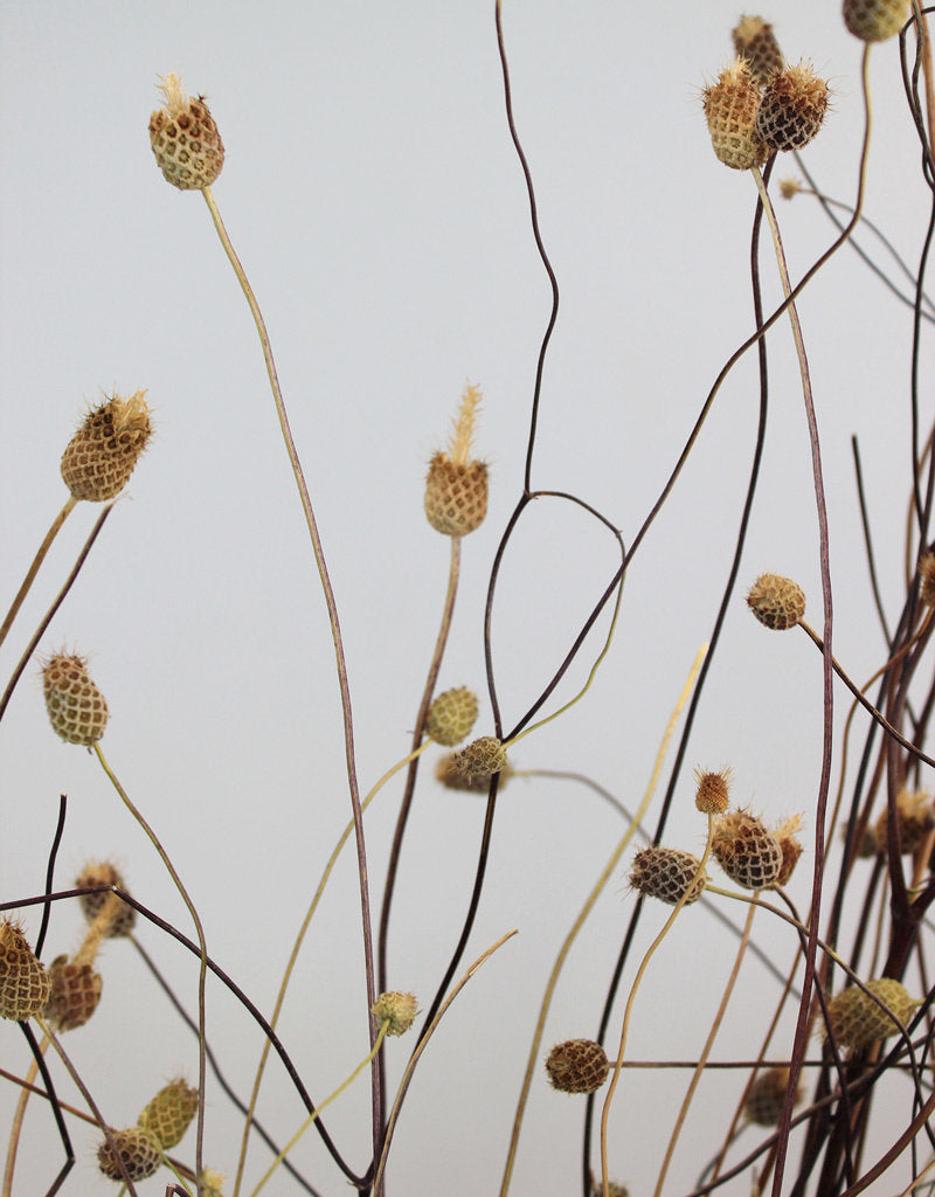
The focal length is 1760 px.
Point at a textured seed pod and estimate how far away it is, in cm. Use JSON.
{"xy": [185, 139], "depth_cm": 23.6}
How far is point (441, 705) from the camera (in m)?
0.27
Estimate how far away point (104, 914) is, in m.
0.28
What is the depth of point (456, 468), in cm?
26.8
